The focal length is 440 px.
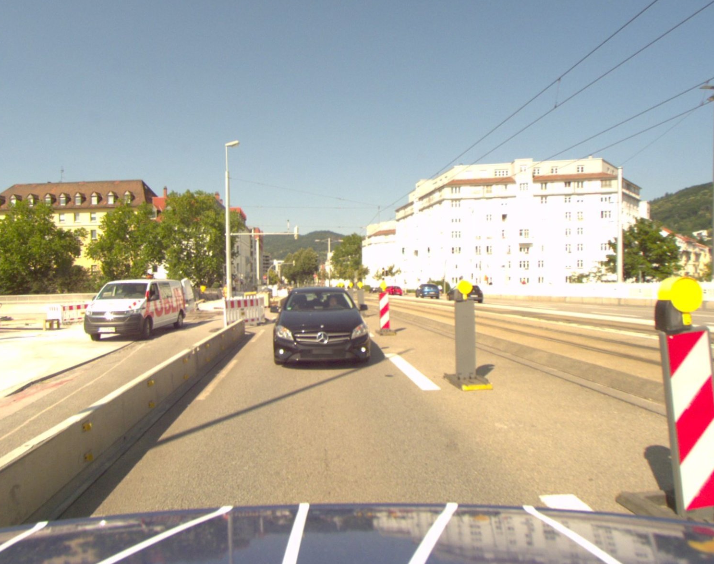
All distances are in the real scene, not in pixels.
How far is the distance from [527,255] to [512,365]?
3101 inches

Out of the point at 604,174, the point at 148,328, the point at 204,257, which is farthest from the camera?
the point at 604,174

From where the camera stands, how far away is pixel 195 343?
12219 millimetres

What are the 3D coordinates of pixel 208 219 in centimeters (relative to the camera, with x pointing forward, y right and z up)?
(5966, -2131, 877)

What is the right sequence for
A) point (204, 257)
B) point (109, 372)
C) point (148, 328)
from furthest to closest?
point (204, 257) → point (148, 328) → point (109, 372)

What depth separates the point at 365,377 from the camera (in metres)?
7.60

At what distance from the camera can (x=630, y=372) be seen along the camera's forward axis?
7118mm

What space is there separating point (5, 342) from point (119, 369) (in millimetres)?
9045

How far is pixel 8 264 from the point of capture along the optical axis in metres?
57.7

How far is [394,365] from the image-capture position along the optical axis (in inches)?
340

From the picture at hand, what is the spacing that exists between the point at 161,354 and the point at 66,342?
19.2 feet

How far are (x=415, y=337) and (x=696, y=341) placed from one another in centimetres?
619

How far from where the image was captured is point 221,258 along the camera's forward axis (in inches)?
2425

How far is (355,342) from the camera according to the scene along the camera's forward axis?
25.9 ft

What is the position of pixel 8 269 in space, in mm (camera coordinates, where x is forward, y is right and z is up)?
(58026, -51013, 1860)

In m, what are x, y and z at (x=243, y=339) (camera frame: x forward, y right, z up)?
(12.34, -3.35, -1.68)

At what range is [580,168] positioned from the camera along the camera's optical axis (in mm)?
84475

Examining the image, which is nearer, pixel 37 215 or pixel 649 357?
pixel 649 357

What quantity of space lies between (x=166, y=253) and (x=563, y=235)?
68095 millimetres

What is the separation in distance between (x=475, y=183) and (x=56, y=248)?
70823 mm

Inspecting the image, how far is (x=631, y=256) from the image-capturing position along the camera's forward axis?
6232cm

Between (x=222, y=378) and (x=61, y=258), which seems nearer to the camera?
(x=222, y=378)

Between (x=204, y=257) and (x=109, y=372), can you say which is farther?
(x=204, y=257)
